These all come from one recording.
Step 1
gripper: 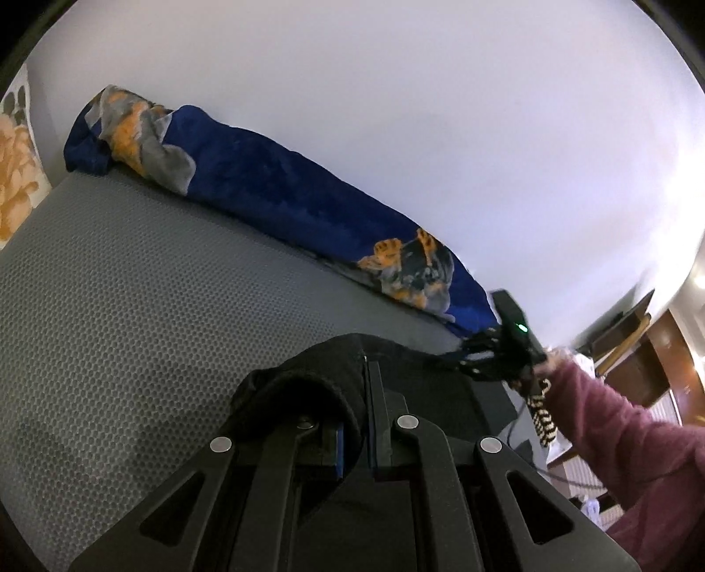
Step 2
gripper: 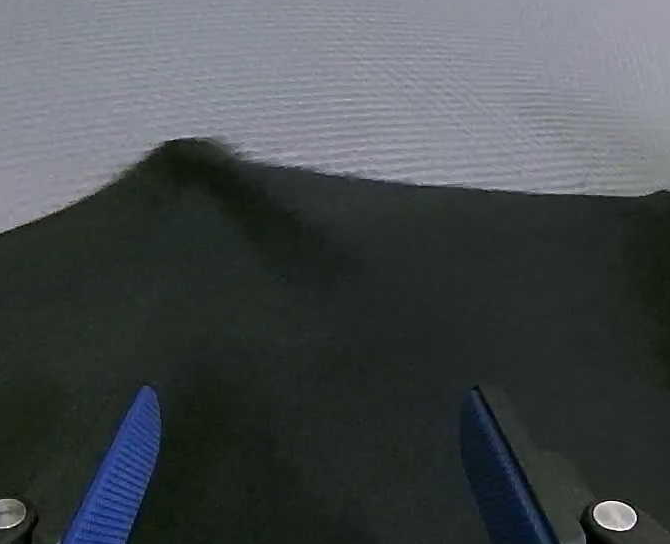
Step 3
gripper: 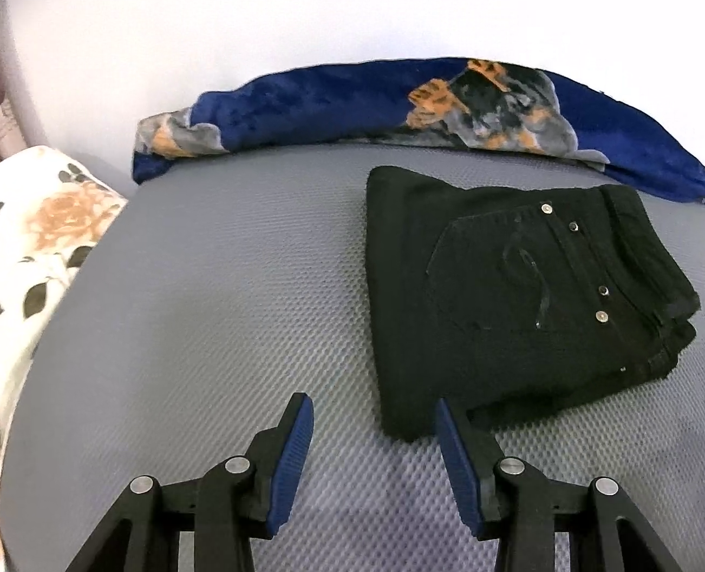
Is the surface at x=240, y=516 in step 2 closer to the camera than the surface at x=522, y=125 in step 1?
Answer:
yep
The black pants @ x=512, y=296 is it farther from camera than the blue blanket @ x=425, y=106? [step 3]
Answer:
nope
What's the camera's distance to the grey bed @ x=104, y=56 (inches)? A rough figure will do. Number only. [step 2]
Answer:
10
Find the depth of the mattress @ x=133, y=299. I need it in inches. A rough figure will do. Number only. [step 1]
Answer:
7
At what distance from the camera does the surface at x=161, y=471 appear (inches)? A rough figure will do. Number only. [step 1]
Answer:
5
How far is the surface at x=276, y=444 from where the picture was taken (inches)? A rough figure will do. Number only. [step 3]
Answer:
3
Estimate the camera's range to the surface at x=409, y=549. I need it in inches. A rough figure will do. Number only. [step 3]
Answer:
6
